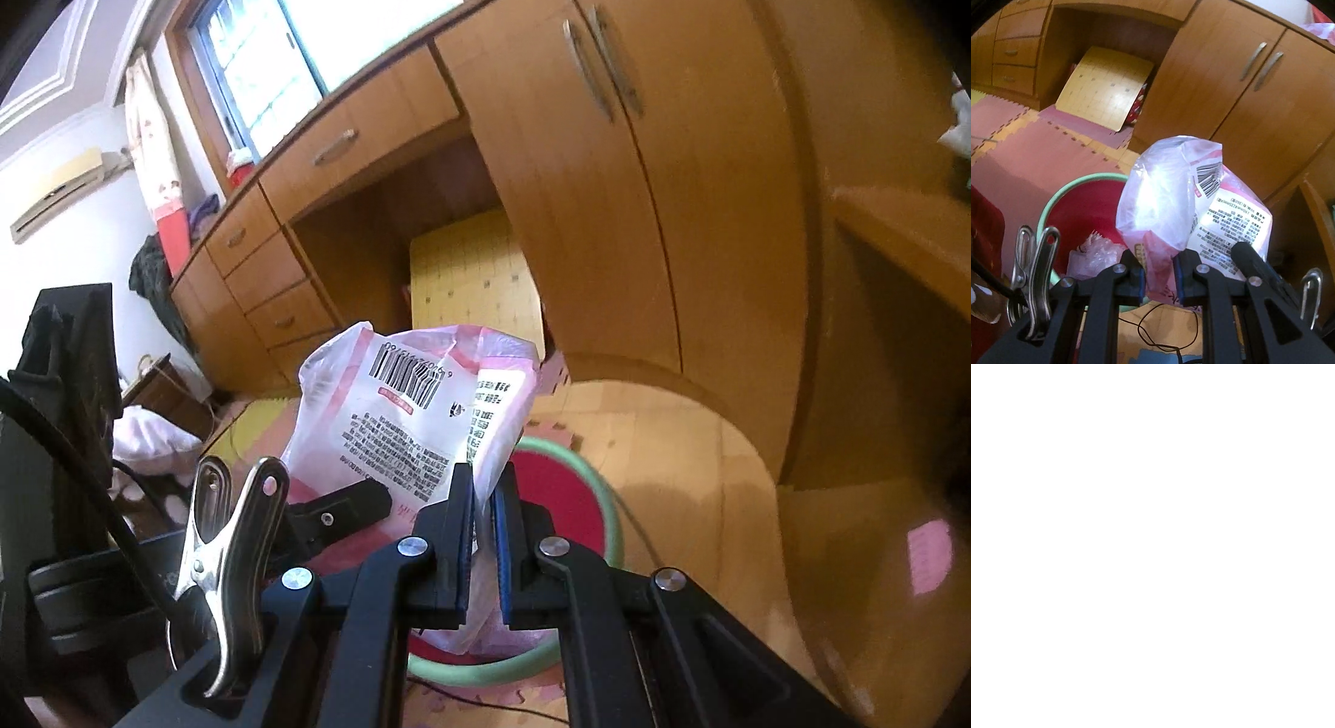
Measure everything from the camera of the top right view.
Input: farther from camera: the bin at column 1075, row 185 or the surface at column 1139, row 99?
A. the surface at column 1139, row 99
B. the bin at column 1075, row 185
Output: A. the surface at column 1139, row 99
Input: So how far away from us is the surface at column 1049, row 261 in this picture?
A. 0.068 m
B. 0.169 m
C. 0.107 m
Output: A. 0.068 m
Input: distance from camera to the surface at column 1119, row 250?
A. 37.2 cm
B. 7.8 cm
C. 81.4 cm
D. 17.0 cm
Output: A. 37.2 cm
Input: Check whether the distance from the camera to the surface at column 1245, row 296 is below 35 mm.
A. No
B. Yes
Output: A. No
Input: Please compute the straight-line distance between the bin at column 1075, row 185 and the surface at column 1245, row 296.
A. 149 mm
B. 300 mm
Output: B. 300 mm
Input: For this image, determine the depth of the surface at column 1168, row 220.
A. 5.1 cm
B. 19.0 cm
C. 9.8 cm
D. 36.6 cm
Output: C. 9.8 cm
